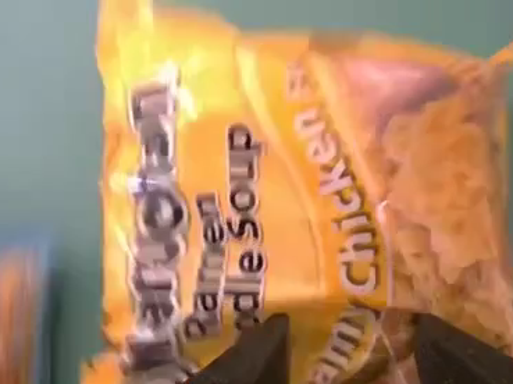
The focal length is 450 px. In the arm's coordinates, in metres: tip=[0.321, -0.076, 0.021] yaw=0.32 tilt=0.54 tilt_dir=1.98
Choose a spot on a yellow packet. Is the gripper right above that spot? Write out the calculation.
Yellow packet: pixel (309, 209)
Where the gripper would land: (354, 333)
Error right in the image ≈ -0.010 m
Error up in the image ≈ 0.028 m
Image right, in the arm's axes = (cos(yaw), sin(yaw)) = (cos(0.32), sin(0.32)) = (0.949, 0.315)
Image up, in the arm's axes = (-sin(yaw), cos(yaw)) = (-0.315, 0.949)
Move = error right · image right + error up · image up = -0.010 · (0.949, 0.315) + 0.028 · (-0.315, 0.949) = (-0.018, 0.023) m
New position = tip + move = (0.321, -0.076) + (-0.018, 0.023) = (0.303, -0.053) m
Distance to move = √((-0.018)² + 0.023²) = 0.029 m
Lined up (within 0.02 m)? 0.029 ≥ 0.02, so no
